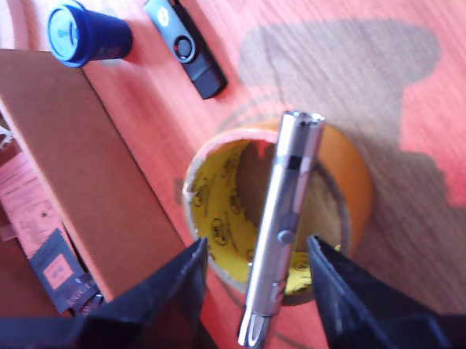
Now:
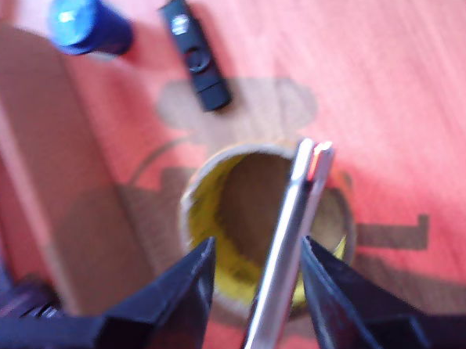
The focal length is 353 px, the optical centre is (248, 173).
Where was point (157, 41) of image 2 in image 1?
[151, 36]
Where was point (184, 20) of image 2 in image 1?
[166, 11]
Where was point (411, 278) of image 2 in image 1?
[442, 250]
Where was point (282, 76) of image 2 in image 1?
[272, 48]
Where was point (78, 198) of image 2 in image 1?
[106, 199]
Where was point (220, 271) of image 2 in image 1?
[233, 257]
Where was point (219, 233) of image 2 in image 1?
[238, 217]
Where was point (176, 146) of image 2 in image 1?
[188, 137]
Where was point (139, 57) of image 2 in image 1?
[141, 55]
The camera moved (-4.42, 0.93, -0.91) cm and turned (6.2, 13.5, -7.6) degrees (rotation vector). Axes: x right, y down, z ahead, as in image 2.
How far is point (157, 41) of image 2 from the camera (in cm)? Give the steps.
Match in image 1: (151, 36)
Lens distortion: small
With the camera's turn undone = (151, 36) rotated by (-6.2, -13.5, 7.6) degrees = (78, 50)
Shift in x = 78 - 157 = -79 px
Pixels from centre = 78 - 248 = -170 px
Depth = (focal length · move right - pixels from centre · move ahead) / shift = (353 · (-4.42) - (-170) · (-0.91)) / (-79) = (-1560.26 - 154.7) / (-79) = -1714.96 / (-79) = 21.7 cm
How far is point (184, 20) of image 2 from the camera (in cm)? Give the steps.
Match in image 1: (166, 11)
Lens distortion: small
With the camera's turn undone = (166, 11) rotated by (-6.2, -13.5, 7.6) degrees = (99, 30)
Shift in x = 99 - 184 = -85 px
Pixels from centre = 99 - 248 = -149 px
Depth = (focal length · move right - pixels from centre · move ahead) / shift = (353 · (-4.42) - (-149) · (-0.91)) / (-85) = (-1560.26 - 135.59) / (-85) = -1695.85 / (-85) = 20.0 cm
